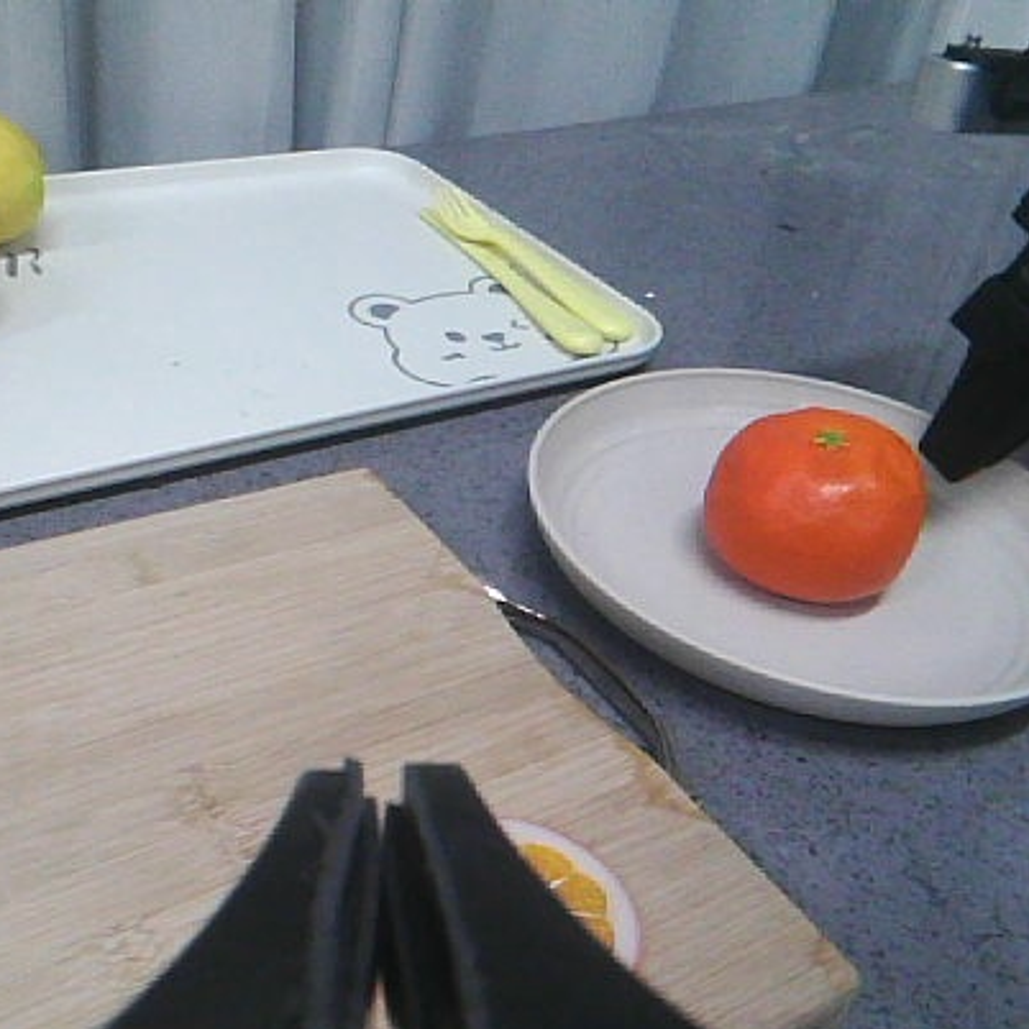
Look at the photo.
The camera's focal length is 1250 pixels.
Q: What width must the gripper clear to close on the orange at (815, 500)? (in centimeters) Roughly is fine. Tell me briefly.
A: To grasp the orange at (815, 500), the gripper must open about 7 cm.
